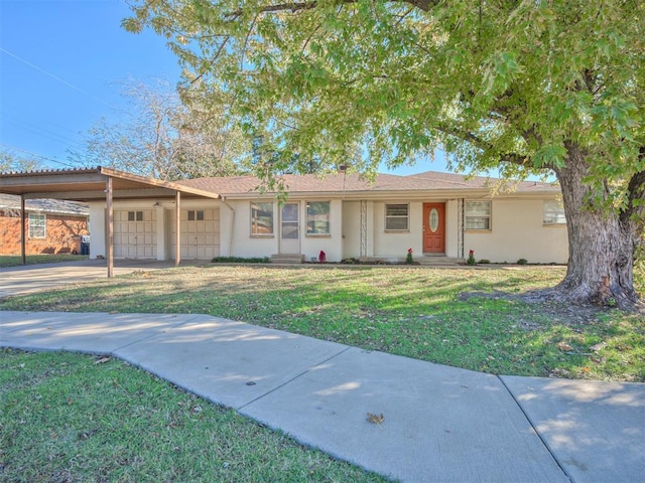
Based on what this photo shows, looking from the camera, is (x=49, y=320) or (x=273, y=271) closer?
(x=49, y=320)

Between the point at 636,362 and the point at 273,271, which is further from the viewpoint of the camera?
the point at 273,271

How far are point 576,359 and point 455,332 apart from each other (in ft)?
4.51

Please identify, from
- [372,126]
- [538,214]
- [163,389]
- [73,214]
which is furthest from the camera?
[73,214]

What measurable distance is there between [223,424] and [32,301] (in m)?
6.63

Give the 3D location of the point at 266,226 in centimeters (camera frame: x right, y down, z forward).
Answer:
(-229, -60, 1469)

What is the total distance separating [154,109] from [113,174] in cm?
1858

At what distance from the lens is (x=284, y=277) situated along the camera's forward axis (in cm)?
1023

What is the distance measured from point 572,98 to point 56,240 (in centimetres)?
2734

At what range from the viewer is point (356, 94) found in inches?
236

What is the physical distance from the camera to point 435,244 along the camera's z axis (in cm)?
1435

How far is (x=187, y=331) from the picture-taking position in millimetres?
5035

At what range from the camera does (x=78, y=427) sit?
2627 millimetres

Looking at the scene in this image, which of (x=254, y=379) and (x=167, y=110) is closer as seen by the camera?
(x=254, y=379)

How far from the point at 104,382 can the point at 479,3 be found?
5.63 meters

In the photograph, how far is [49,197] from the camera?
14359mm

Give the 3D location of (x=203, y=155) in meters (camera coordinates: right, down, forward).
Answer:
(-8.96, -6.47, 26.95)

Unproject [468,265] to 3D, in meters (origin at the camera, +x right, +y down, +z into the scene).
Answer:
(5.31, 0.86, 13.10)

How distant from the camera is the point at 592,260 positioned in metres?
6.72

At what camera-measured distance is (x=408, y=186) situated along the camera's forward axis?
1363 centimetres

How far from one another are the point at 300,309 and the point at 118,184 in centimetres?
926

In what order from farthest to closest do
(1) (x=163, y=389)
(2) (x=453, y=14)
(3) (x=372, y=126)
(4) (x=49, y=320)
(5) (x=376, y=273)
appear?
1. (5) (x=376, y=273)
2. (3) (x=372, y=126)
3. (4) (x=49, y=320)
4. (2) (x=453, y=14)
5. (1) (x=163, y=389)

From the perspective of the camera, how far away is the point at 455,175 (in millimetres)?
16234
